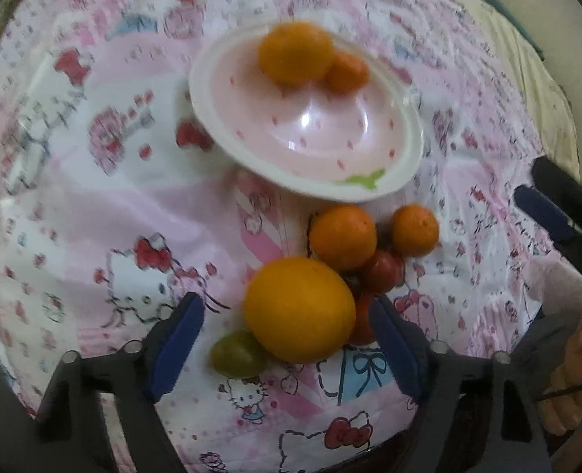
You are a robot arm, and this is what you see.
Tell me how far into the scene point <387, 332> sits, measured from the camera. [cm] 8.7 centimeters.
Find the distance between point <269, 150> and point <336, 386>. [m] 0.168 meters.
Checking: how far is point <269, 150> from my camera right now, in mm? 165 millimeters.
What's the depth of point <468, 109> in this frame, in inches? 9.9 inches.
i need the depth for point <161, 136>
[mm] 141 millimeters.
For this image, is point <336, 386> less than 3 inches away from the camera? No.
